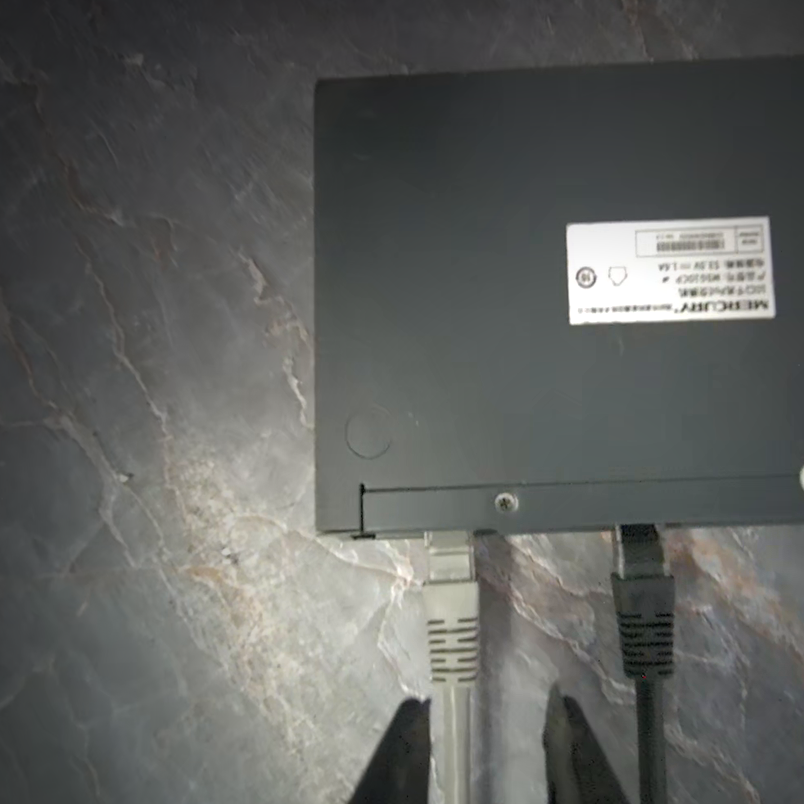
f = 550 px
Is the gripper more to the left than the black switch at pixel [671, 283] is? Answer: yes
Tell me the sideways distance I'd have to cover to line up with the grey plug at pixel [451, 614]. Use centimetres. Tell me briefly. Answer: I'd say 0.6 cm to the left.
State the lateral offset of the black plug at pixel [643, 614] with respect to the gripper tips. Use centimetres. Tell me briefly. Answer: Probably 3.8 cm to the right.
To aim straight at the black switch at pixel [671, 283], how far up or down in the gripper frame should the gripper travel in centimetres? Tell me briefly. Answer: Target offset 5.6 cm up.
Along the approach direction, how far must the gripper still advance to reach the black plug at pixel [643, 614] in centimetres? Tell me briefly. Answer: The black plug at pixel [643, 614] is 3.2 cm ahead.
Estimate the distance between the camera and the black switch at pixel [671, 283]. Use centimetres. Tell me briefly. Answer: 12.4 cm.
